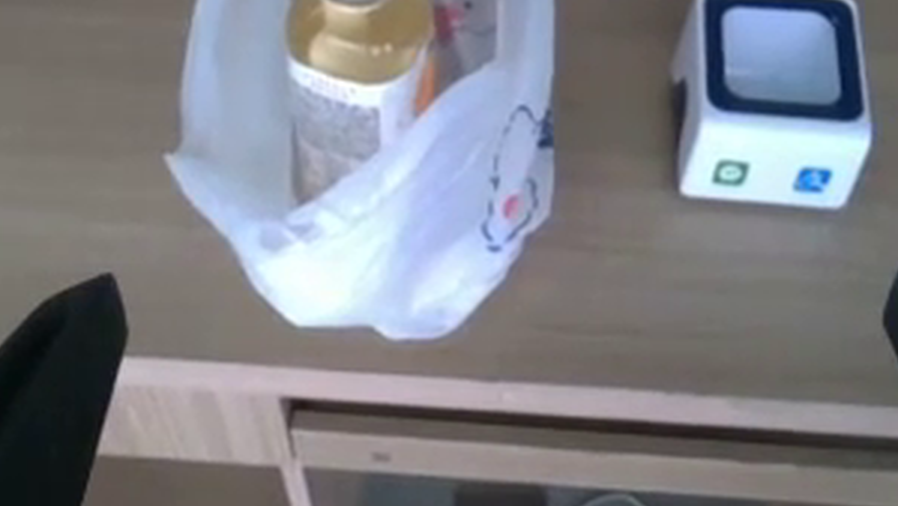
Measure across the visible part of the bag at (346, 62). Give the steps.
Physical span ≈ 17.7 cm
Opposite edges: (187, 62), (552, 62)
Span in the image = 552 - 187 = 365 px
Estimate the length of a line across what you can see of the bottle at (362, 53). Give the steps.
Physical span ≈ 6.1 cm
Opposite edges: (291, 53), (429, 53)
Span in the image = 429 - 291 = 138 px
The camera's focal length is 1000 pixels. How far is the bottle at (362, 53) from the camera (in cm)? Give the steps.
Depth = focal length · physical span / span in the image = 1000 · 6.1 / 138 = 44.2 cm
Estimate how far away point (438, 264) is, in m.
0.447
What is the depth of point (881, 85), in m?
0.616
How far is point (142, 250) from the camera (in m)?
0.545
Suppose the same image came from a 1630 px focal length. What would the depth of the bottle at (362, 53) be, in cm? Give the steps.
Depth = focal length · physical span / span in the image = 1630 · 6.1 / 138 = 72.1 cm
